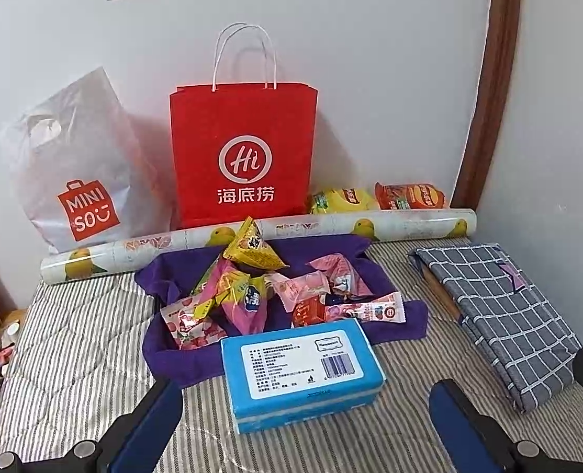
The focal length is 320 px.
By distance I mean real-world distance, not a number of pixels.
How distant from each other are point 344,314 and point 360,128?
443 mm

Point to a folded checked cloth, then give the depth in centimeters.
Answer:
(500,311), 43.1 centimeters

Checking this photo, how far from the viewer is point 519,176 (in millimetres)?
629

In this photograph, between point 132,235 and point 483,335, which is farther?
point 132,235

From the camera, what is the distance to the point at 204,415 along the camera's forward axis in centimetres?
30.1

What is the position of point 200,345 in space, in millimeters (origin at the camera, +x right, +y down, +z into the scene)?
(-116, 133, 375)

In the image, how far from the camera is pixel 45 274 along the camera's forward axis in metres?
0.43

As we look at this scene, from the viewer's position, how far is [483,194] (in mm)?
757

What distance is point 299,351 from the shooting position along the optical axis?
31.3 centimetres

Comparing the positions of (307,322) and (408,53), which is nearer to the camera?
(307,322)

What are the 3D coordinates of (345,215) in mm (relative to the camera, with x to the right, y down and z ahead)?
(95, -39, 572)

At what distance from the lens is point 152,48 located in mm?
478

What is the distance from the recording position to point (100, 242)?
0.47 metres

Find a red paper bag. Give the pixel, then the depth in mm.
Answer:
(243, 159), 508 mm

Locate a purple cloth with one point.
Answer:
(186, 363)

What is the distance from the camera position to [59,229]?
1.455 feet

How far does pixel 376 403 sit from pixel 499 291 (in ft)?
1.07

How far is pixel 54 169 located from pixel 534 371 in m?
0.76

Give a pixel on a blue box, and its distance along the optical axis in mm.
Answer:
[303, 373], 291 mm

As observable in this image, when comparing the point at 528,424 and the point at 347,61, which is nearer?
the point at 528,424

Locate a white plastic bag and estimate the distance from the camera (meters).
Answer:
(81, 175), 0.407 meters

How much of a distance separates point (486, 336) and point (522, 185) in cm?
46.5

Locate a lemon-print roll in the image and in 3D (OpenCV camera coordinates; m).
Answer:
(315, 228), at (0.040, -0.014, 0.549)
